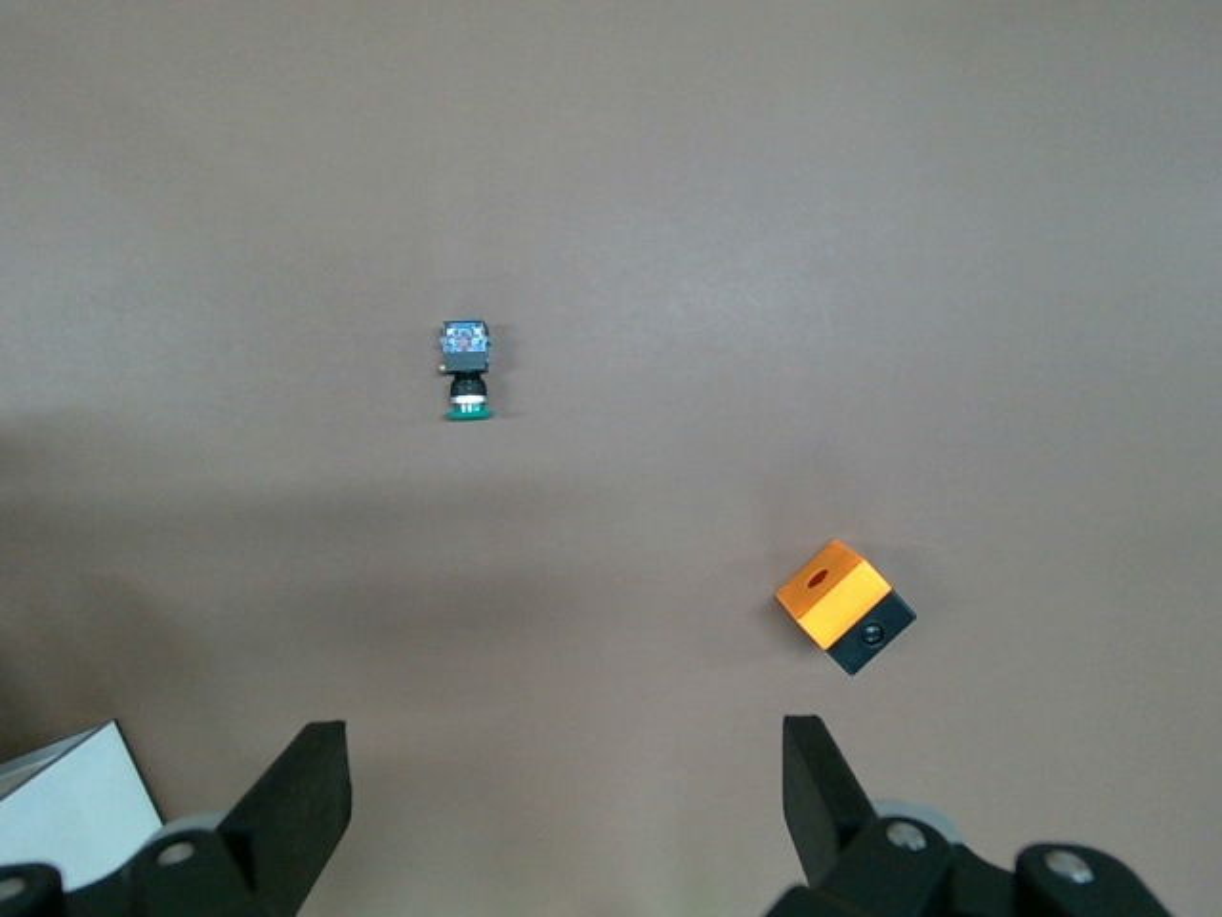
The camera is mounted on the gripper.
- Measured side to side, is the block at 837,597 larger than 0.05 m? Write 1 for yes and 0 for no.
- 1
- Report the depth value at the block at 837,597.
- Its depth is about 574 mm.
